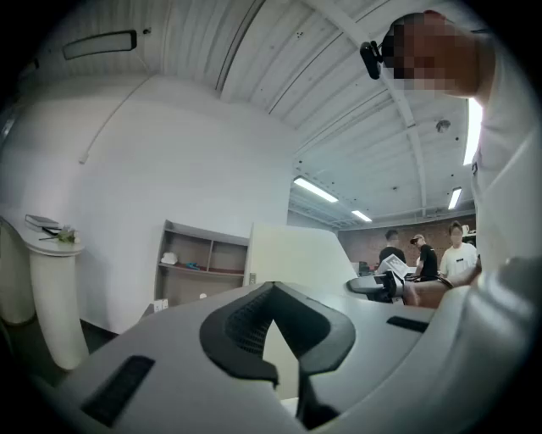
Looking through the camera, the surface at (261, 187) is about 121 centimeters away.
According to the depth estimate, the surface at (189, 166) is 90 centimeters from the camera.
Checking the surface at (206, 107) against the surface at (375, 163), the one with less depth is the surface at (206, 107).
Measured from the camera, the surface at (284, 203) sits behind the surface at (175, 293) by 63 centimeters.
